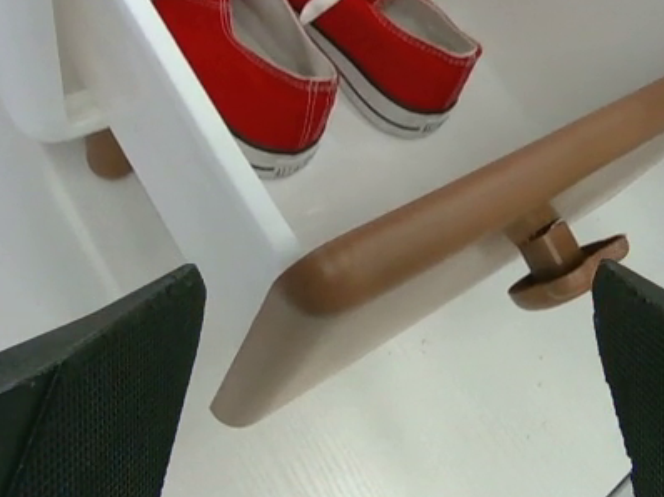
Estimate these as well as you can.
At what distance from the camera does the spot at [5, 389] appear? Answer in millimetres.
85

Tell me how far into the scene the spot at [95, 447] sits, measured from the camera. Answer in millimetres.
105

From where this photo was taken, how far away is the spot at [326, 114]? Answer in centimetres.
33.9

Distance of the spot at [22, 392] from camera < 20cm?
yes

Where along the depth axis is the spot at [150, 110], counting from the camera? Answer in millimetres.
238

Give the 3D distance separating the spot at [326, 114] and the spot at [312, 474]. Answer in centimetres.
22.6

